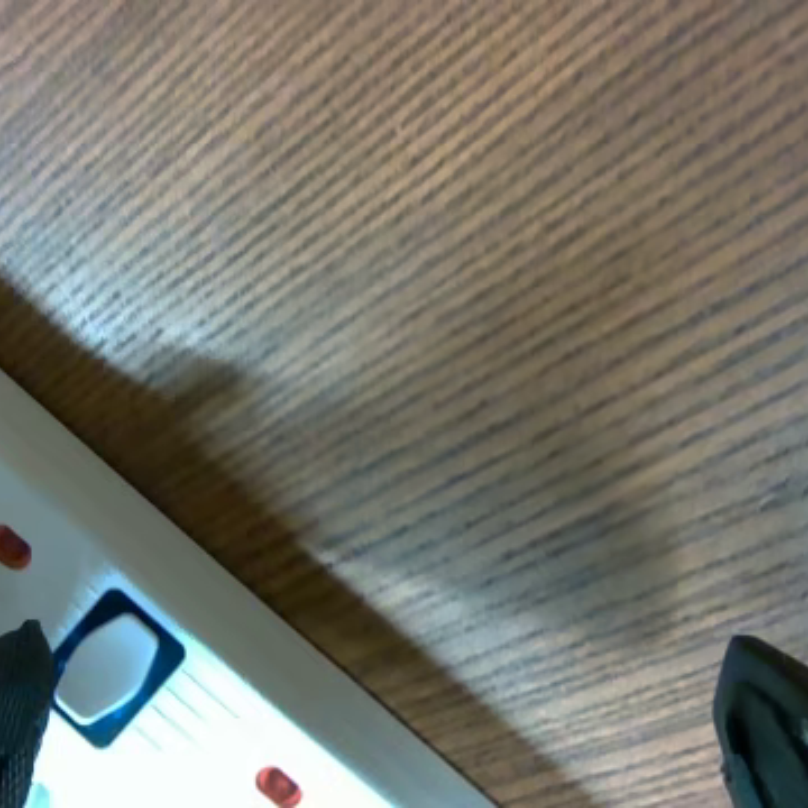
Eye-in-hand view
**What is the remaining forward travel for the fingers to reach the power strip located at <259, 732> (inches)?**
0.2

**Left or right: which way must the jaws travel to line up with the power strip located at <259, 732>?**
left

